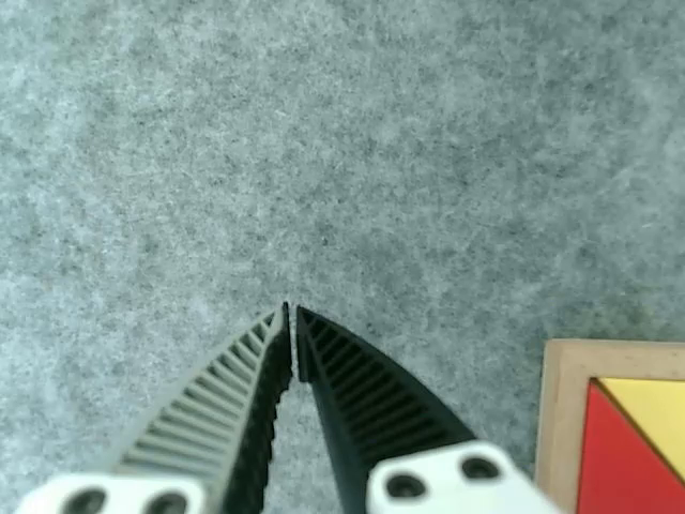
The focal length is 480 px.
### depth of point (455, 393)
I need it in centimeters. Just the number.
15.4

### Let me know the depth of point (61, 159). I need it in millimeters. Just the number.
146

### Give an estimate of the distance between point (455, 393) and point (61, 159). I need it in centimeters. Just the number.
14.1

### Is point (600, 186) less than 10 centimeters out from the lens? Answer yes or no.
No

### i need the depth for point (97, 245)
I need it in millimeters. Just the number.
148

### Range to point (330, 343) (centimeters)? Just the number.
11.0

